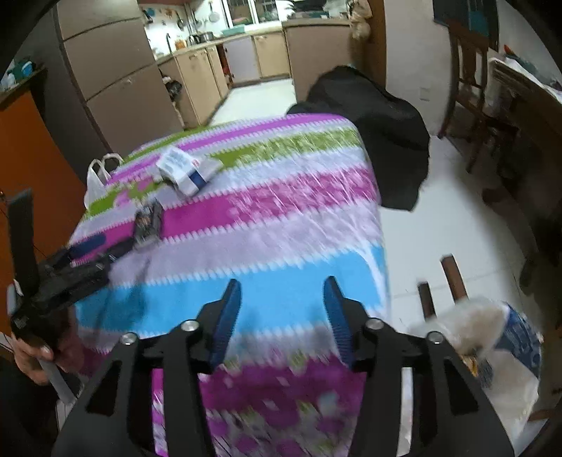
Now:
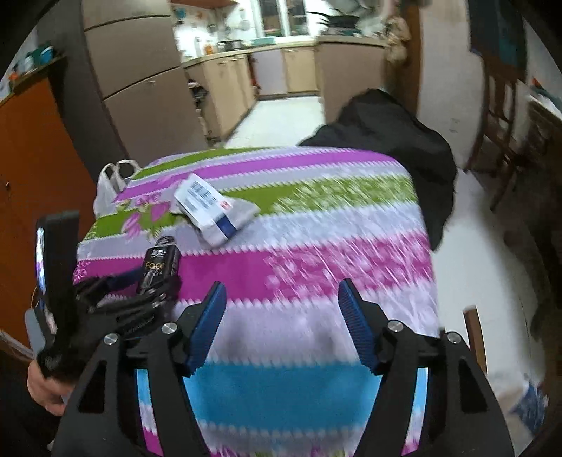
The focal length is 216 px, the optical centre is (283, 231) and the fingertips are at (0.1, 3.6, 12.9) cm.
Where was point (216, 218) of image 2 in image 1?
[189, 173]
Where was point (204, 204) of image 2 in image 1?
[179, 165]
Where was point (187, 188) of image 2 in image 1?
[166, 157]
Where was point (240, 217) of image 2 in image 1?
[208, 171]
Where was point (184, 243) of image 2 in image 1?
[165, 200]
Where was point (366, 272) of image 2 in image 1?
[309, 196]
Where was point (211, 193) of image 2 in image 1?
[184, 156]
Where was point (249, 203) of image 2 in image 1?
[215, 161]
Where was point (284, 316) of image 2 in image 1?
[242, 235]
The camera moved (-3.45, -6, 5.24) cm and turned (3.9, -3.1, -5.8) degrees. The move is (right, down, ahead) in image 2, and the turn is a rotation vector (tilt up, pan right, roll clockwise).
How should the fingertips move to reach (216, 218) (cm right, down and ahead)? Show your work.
In image 1: (189, 173)
Lens distortion: too large to triangulate
Depth ≈ 23.1 cm
Right of the camera ≈ -7.4 cm
Down from the camera ≈ -1.4 cm
From the fingertips = (right, down, depth) - fingertips = (-7.4, -1.4, 23.1) - (0.1, 3.6, 12.9) = (-7.5, -5.0, 10.2) cm
Between the fingers? no
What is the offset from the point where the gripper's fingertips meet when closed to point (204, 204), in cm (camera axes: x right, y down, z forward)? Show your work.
In image 1: (179, 165)
Lens distortion: too large to triangulate
Depth ≈ 23.9 cm
Right of the camera ≈ -9.3 cm
Down from the camera ≈ -3.2 cm
From the fingertips = (right, down, depth) - fingertips = (-9.3, -3.2, 23.9) - (0.1, 3.6, 12.9) = (-9.4, -6.8, 11.0) cm
Between the fingers? no
